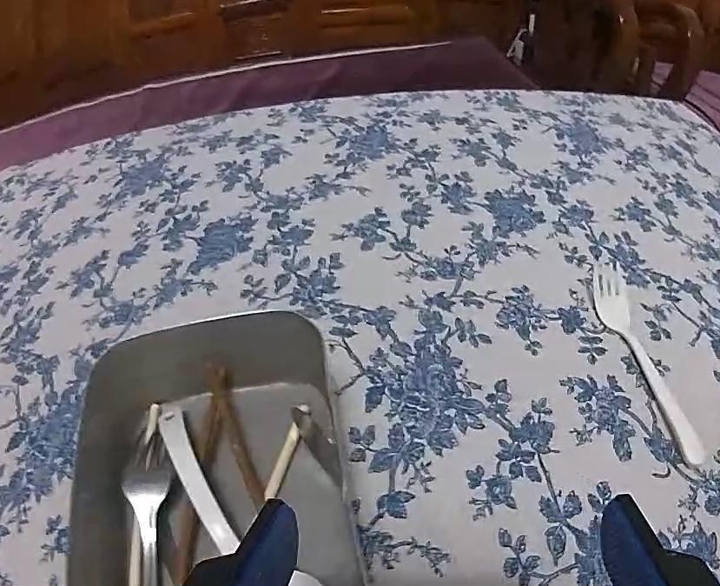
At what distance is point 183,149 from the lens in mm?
550

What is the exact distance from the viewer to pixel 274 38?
1129 millimetres

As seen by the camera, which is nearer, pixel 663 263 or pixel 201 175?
pixel 663 263

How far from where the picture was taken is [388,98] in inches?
24.24

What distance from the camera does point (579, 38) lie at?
2.605 feet

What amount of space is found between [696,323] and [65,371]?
0.435 metres

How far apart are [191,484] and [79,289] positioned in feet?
0.765

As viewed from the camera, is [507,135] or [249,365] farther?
[507,135]

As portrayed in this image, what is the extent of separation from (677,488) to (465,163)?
0.346 metres

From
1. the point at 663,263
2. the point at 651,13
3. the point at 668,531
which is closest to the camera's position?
the point at 668,531

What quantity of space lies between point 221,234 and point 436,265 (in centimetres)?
17.4

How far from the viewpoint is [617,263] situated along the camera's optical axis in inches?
14.46

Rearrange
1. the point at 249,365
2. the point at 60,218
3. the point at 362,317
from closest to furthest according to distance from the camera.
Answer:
the point at 249,365
the point at 362,317
the point at 60,218

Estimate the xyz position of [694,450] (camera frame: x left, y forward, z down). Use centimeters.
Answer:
(-18.0, 23.9, 8.2)

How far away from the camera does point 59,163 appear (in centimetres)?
57.4

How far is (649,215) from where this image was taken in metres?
0.418

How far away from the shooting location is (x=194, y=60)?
112.8 centimetres

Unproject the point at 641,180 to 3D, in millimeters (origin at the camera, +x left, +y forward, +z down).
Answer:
(-268, 463, -118)

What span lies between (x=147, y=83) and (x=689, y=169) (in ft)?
3.750

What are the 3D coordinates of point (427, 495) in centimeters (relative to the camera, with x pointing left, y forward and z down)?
(-3.1, 24.3, 9.7)

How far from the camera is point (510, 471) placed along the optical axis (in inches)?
9.80

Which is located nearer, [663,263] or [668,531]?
[668,531]

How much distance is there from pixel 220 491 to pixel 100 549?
2.76 inches
